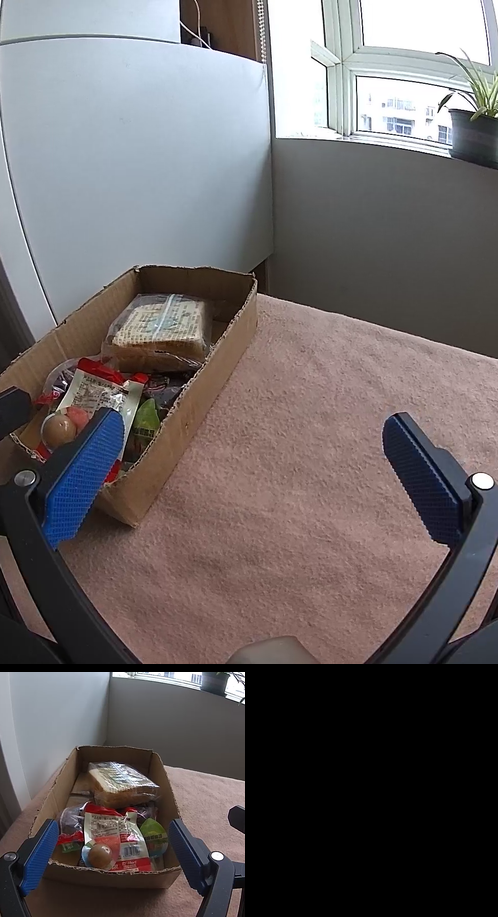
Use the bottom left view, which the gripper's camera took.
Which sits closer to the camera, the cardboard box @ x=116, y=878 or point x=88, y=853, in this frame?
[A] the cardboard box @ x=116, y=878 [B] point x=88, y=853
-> A
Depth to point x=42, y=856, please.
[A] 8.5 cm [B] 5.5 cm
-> A
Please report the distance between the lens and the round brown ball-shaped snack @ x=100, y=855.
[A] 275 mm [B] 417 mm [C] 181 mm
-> C
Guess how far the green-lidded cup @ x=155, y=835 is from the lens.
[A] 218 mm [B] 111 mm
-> A
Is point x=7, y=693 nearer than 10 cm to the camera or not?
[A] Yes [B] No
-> B
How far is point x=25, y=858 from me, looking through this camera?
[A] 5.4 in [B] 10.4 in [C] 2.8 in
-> C
